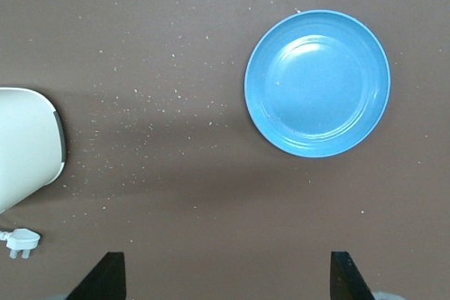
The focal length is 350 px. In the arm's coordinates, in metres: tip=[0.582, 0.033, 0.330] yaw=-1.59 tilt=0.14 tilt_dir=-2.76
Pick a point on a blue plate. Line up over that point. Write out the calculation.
Blue plate: at (316, 83)
Where the gripper would land: (230, 119)
Error right in the picture: about 0.122 m
Error up in the picture: about 0.048 m
Picture right, in the arm's axes = (cos(yaw), sin(yaw)) = (cos(-1.59), sin(-1.59)) = (-0.019, -1.000)
Picture up, in the arm's axes = (-sin(yaw), cos(yaw)) = (1.000, -0.019)
Move = error right * picture right + error up * picture up = 0.122 * (-0.019, -1.000) + 0.048 * (1.000, -0.019) = (0.046, -0.123) m
New position = tip + move = (0.582, 0.033) + (0.046, -0.123) = (0.628, -0.090) m
Distance to move = sqrt(0.046^2 + (-0.123)^2) = 0.131 m
Lined up to begin with (within 0.02 m)? 0.131 >= 0.02, so no
